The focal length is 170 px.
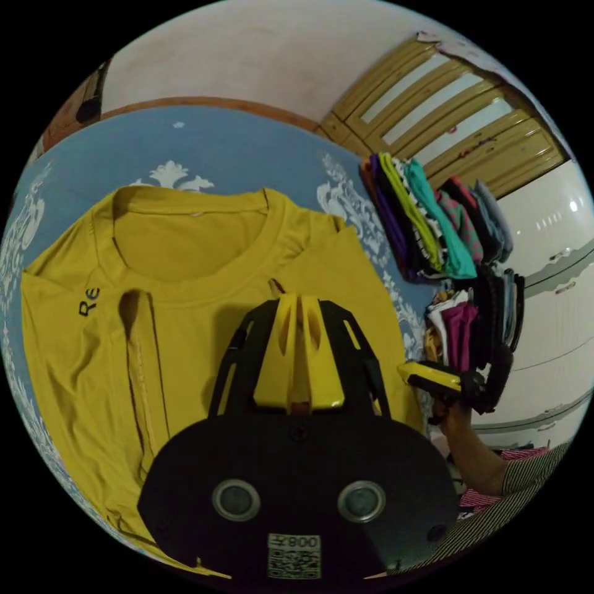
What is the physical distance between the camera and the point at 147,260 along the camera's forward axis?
0.690 feet

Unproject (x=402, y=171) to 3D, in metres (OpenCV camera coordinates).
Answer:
(0.418, -0.537, 0.516)

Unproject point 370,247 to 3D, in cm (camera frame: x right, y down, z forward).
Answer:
(22.5, -17.9, 51.9)

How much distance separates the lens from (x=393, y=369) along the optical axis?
423 millimetres

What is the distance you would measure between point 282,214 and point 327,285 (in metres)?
0.18

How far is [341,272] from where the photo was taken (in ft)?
1.32

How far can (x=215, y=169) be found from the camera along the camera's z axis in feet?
0.98

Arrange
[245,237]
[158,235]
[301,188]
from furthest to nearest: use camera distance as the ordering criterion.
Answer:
[301,188] > [245,237] > [158,235]

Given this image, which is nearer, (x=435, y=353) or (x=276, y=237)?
(x=276, y=237)

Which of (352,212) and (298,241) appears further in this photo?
(352,212)

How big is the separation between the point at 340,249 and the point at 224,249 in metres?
0.28

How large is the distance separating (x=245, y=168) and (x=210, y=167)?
8.7 cm

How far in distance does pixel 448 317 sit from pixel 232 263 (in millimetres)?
750

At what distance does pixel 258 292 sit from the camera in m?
0.28

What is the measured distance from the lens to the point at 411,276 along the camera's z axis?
0.56 metres

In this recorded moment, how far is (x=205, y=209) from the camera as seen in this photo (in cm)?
27.5

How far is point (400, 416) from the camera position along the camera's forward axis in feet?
1.30

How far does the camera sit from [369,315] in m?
0.42

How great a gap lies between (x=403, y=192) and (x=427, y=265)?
288 mm

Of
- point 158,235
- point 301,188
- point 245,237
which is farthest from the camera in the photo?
point 301,188

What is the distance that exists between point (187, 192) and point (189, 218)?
0.211 ft

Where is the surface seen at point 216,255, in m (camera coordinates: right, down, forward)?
(-0.145, -0.082, 0.274)

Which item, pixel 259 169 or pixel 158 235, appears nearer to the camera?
pixel 158 235
